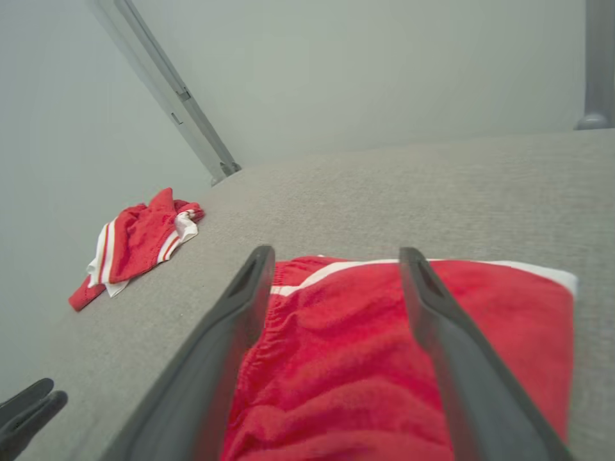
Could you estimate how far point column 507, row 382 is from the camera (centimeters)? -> ~5.8 cm
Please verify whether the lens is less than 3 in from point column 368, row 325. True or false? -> false
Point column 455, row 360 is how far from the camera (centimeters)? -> ~6.5 cm
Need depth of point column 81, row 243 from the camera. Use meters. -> ~0.785 m
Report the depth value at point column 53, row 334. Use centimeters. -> ~40.9 cm
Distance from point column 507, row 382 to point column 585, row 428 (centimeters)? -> ~8.6 cm
